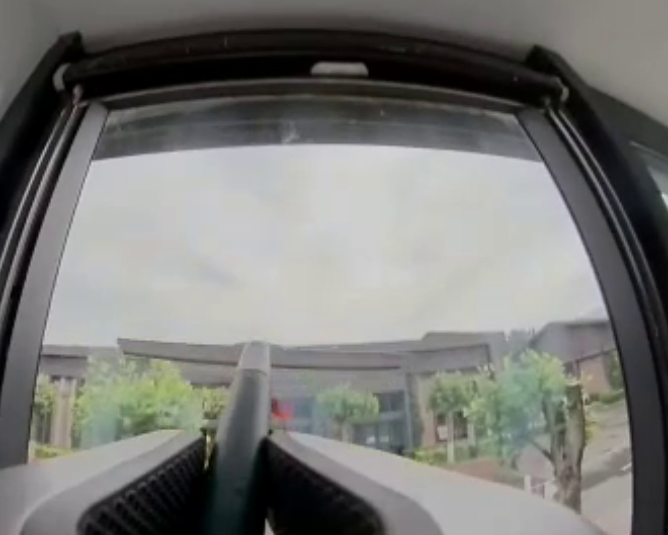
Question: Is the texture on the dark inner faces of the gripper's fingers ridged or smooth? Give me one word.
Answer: Ridged

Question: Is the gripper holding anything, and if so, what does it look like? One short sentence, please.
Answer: Yes, it is holding a dark grey, rod-like object between its two fingers.

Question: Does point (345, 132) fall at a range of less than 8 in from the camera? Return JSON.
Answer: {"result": false}

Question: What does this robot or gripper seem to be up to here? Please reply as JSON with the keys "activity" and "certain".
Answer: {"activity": "working at a window, possibly cleaning the glass", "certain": false}

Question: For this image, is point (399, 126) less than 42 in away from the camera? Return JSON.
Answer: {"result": true}

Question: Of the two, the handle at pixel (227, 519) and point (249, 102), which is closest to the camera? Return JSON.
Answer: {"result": "handle at pixel (227, 519)"}

